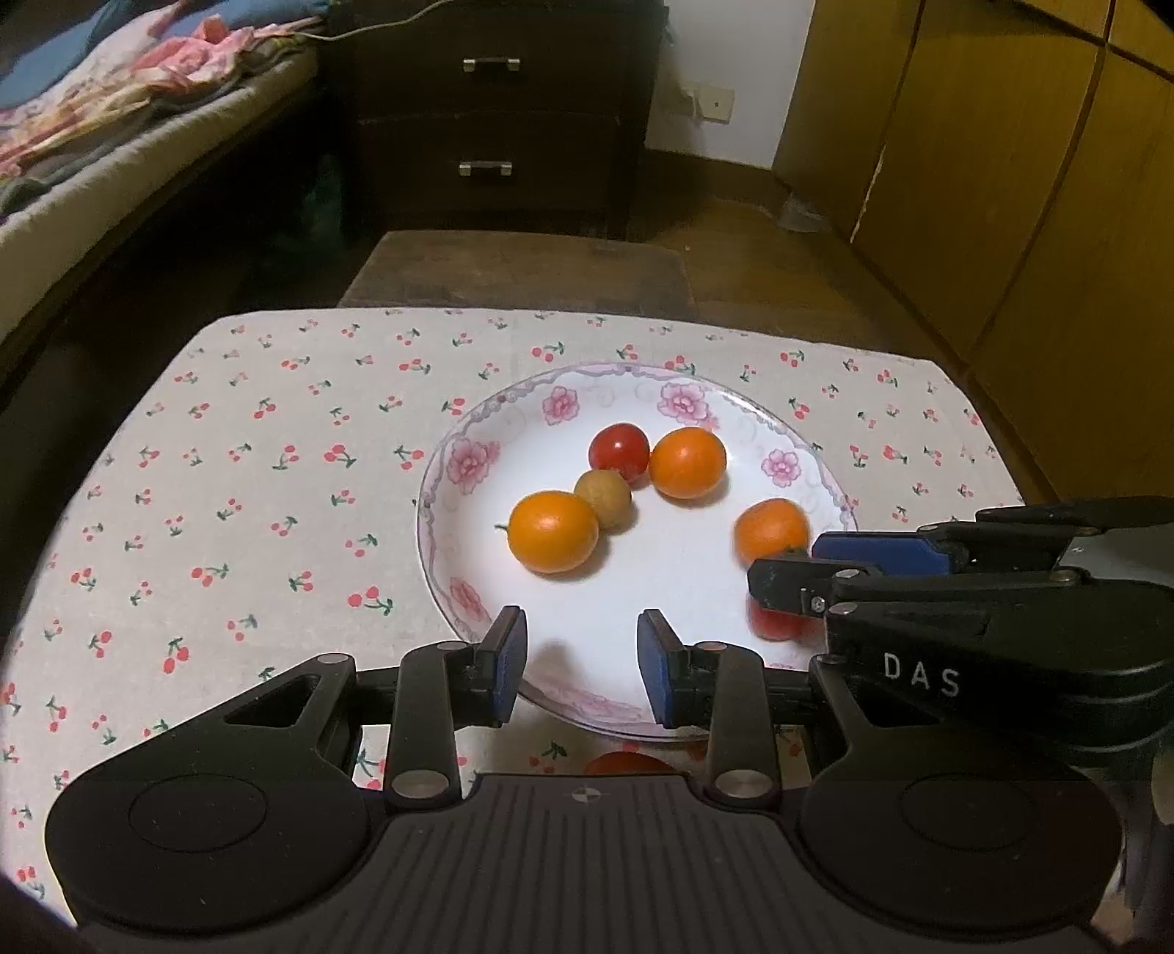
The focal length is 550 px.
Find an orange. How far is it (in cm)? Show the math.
Pixel: (552, 531)
Edge pixels: (507, 532), (599, 532)
Span in the image = 599 - 507 = 92 px
True span ≈ 3.6 cm
Depth = focal length · true span / span in the image = 550 · 3.6 / 92 = 21.5 cm
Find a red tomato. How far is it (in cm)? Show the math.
Pixel: (621, 445)
Edge pixels: (593, 439), (647, 460)
Span in the image = √((647 - 593)² + (460 - 439)²) = 58 px
True span ≈ 2.7 cm
Depth = focal length · true span / span in the image = 550 · 2.7 / 58 = 25.6 cm
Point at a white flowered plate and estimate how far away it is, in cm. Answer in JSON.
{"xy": [527, 439], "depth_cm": 26.3}
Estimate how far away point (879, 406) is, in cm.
33.9
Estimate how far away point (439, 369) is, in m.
0.31
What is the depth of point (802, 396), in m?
0.34
